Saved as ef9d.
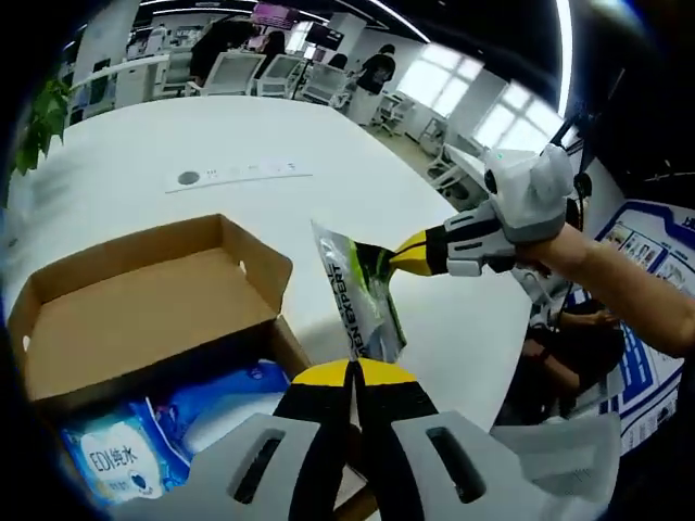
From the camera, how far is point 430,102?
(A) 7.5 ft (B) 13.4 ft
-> B
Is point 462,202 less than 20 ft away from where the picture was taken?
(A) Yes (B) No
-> A
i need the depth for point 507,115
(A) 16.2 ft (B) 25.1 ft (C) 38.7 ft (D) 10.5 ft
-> D
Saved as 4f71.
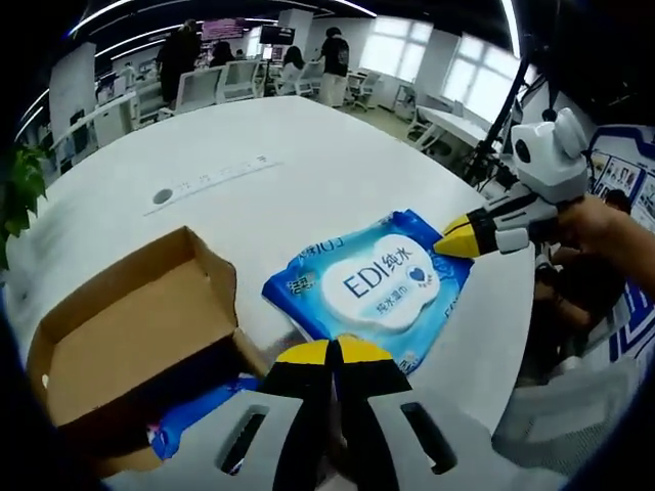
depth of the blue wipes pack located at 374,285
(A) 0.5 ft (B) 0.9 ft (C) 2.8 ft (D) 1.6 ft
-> A
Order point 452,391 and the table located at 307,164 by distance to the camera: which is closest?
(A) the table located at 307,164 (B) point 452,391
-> B
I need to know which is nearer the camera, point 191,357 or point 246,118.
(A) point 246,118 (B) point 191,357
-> B
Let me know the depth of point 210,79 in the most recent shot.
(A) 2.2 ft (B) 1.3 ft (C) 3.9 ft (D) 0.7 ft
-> C
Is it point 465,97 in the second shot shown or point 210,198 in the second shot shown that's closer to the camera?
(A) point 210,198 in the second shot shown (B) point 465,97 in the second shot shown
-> A
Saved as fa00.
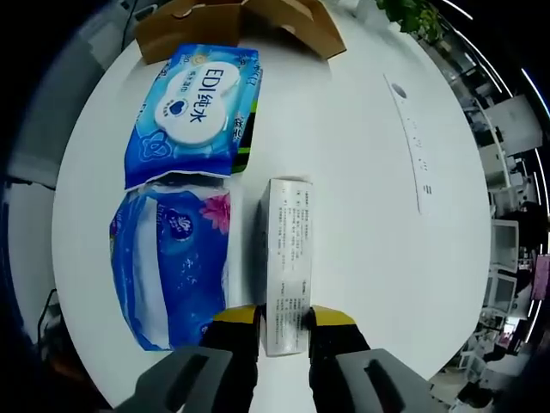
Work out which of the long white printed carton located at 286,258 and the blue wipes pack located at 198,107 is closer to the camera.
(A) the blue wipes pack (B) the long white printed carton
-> B
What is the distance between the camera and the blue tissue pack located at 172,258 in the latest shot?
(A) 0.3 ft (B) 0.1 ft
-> A
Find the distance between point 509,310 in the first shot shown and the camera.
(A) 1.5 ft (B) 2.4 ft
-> A
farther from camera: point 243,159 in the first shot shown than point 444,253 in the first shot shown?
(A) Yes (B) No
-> A
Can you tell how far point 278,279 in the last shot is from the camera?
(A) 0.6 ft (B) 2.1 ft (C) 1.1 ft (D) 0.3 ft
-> D
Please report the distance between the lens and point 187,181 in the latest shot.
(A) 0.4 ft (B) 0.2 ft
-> A
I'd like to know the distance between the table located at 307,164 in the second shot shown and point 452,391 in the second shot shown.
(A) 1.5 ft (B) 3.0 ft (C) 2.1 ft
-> A
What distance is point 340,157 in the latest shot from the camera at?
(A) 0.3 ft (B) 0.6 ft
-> B
